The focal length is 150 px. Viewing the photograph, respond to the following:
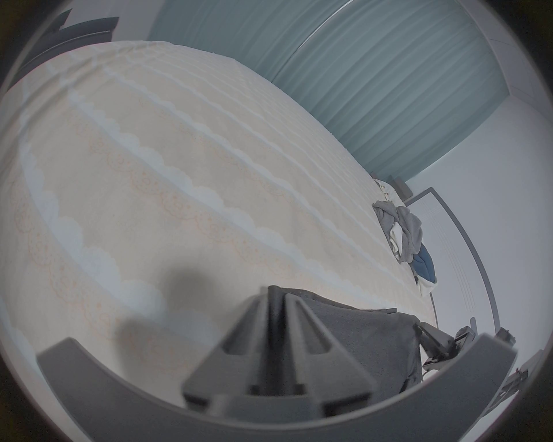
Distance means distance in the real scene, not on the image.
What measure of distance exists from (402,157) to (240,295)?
1841 mm

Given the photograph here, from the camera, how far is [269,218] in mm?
132

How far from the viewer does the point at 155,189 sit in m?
0.081

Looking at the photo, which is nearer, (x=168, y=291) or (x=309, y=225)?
(x=168, y=291)

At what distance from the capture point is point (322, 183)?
0.256 m

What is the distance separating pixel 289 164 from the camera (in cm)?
21.1

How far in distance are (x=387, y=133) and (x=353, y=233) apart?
4.856 feet

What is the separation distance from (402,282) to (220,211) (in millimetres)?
493

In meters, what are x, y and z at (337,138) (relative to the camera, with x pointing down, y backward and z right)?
(-0.766, -1.215, 0.571)

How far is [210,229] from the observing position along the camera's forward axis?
94 mm

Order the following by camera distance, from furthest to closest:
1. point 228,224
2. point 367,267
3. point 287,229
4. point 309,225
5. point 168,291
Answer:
point 367,267 → point 309,225 → point 287,229 → point 228,224 → point 168,291

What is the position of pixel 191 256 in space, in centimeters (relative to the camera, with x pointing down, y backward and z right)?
(2.1, -7.8, -4.9)

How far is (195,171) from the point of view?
0.107m

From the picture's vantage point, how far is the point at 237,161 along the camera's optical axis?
145mm

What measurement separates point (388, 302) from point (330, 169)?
0.311m

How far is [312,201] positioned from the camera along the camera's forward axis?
0.649 feet

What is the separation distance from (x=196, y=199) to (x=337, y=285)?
0.156 metres

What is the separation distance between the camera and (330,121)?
3.679ft

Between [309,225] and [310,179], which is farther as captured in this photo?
[310,179]

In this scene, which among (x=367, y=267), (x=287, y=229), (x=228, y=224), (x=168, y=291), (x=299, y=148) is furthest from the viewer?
(x=299, y=148)

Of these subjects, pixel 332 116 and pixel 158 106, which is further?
pixel 332 116

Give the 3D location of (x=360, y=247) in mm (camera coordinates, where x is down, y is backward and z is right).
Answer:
(44, -227, 142)

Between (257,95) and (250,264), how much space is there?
0.450 m
